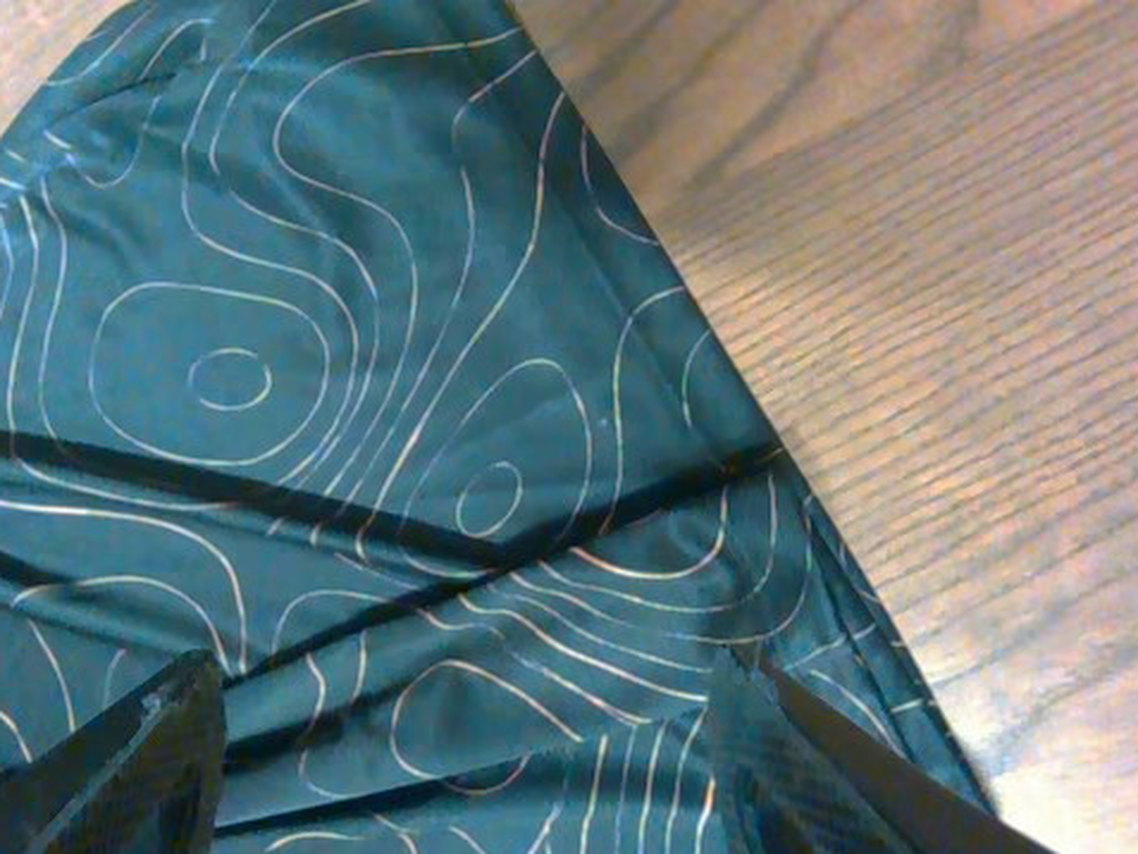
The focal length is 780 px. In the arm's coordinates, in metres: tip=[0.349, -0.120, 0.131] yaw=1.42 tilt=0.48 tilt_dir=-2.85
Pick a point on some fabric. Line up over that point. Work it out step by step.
Fabric: at (268, 392)
Where the gripper would land: (565, 546)
Offset right in the picture ≈ -0.097 m
Offset up in the picture ≈ 0.046 m
Picture right, in the arm's axes = (cos(yaw), sin(yaw)) = (cos(1.42), sin(1.42)) = (0.150, 0.989)
Picture up, in the arm's axes = (-sin(yaw), cos(yaw)) = (-0.989, 0.150)
Move = offset right × picture right + offset up × picture up = -0.097 × (0.150, 0.989) + 0.046 × (-0.989, 0.150) = (-0.060, -0.089) m
New position = tip + move = (0.349, -0.120) + (-0.060, -0.089) = (0.289, -0.209) m
Distance to move = √((-0.060)² + (-0.089)²) = 0.107 m
Lined up to begin with (within 0.02 m)? 0.107 ≥ 0.02, so no
